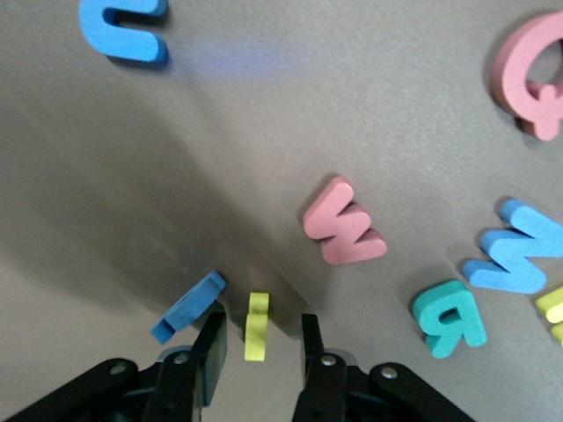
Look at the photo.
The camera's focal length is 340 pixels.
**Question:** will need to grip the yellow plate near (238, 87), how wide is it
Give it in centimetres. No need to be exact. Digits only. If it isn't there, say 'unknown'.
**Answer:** unknown

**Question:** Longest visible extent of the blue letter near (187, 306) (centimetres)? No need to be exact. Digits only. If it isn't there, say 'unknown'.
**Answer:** 4

